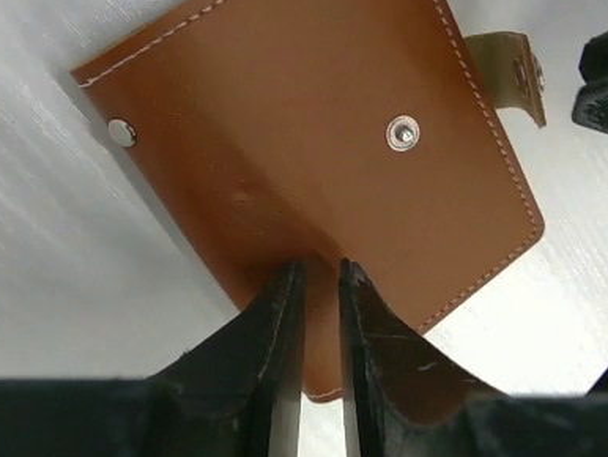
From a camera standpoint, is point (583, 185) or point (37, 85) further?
point (583, 185)

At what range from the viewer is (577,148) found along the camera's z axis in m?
0.20

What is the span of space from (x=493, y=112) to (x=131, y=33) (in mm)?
89

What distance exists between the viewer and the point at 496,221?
16.5 cm

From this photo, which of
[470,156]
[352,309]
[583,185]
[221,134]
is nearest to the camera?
[352,309]

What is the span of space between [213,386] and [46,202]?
77 mm

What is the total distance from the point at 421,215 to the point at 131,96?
76 millimetres

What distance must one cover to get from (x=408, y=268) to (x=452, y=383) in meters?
0.08

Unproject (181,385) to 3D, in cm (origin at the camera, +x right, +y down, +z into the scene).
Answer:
(-1.5, 2.0, 7.8)

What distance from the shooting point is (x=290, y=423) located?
10.9 centimetres

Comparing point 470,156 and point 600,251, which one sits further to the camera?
point 600,251

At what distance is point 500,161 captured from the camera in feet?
0.52

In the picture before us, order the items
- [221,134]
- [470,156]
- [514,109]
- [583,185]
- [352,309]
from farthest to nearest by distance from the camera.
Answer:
[583,185] → [514,109] → [470,156] → [221,134] → [352,309]

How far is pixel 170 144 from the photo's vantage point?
0.13m

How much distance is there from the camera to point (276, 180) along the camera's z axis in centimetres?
14.2

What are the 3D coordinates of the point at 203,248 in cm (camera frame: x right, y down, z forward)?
(-2.3, 0.4, 14.4)

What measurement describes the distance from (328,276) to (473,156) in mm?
48

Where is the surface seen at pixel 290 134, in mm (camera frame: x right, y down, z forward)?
(-3, -21, 139)

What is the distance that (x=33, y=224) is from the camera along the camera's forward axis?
5.32 inches

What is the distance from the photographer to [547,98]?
18.8cm

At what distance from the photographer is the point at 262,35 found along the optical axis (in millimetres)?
131

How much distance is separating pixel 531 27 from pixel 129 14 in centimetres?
11.6
